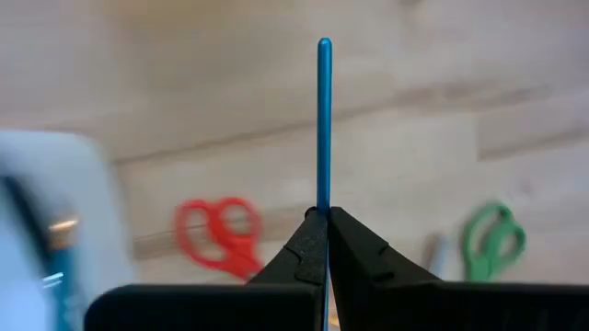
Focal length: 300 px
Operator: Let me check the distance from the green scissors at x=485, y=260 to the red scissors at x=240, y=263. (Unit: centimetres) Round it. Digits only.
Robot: 20
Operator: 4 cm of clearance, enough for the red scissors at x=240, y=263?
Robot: No.
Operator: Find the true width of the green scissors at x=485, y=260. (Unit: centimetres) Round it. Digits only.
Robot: 5
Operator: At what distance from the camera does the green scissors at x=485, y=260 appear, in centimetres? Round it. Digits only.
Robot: 25
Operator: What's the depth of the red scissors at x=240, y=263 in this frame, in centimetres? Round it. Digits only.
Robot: 22
